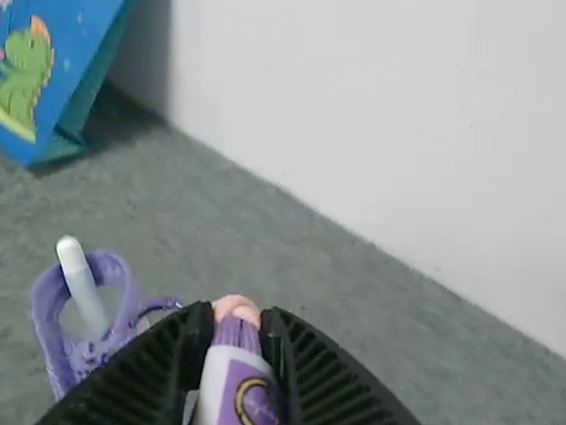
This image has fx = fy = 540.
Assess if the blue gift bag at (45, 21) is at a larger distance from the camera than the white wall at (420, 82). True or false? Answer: True
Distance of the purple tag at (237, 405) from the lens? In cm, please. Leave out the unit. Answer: 10.2
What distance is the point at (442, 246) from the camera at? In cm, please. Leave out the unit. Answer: 48.9
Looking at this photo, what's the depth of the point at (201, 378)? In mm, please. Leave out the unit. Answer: 113
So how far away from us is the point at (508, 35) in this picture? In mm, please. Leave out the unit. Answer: 372
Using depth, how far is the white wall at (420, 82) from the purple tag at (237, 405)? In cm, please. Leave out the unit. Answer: 37.0
